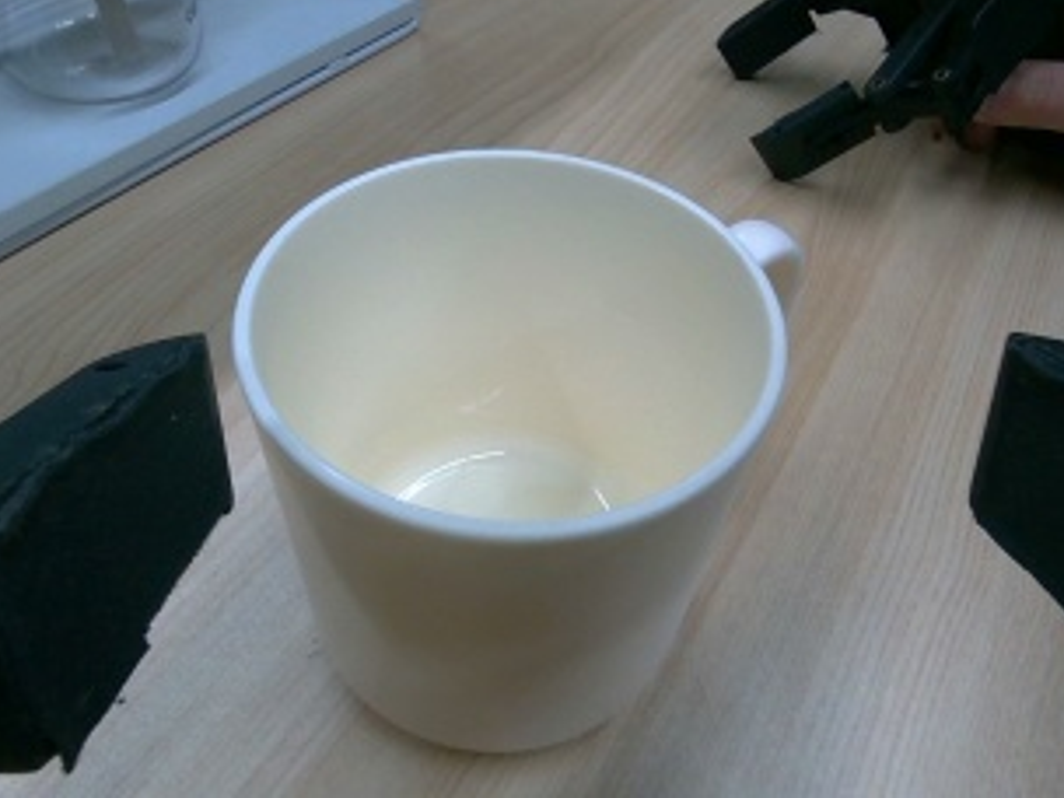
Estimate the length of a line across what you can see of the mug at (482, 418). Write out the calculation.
Actual span ≈ 11.3 cm
Opposite edges: (372, 706), (583, 157)
Span in the image = √((583 − 372)² + (706 − 157)²) = 588 px
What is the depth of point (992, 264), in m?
0.28
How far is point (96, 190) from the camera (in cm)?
25.9
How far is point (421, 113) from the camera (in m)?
0.32
